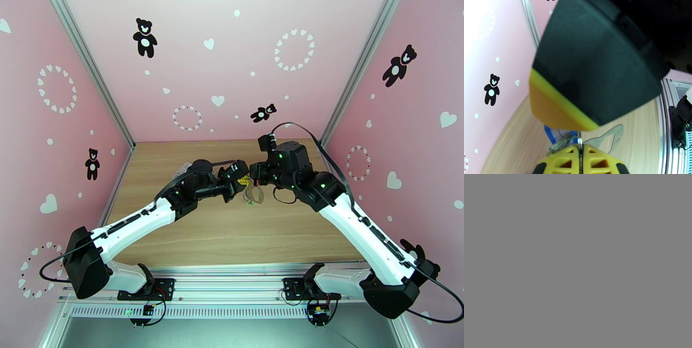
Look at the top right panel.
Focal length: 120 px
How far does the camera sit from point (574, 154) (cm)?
Approximately 7.2 centimetres
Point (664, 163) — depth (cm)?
Approximately 25.4 centimetres
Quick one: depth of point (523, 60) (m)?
Approximately 0.624 metres
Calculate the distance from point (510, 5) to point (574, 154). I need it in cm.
Approximately 73.4 centimetres
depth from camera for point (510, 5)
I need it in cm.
Approximately 43.1 centimetres
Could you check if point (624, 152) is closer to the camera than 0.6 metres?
Yes
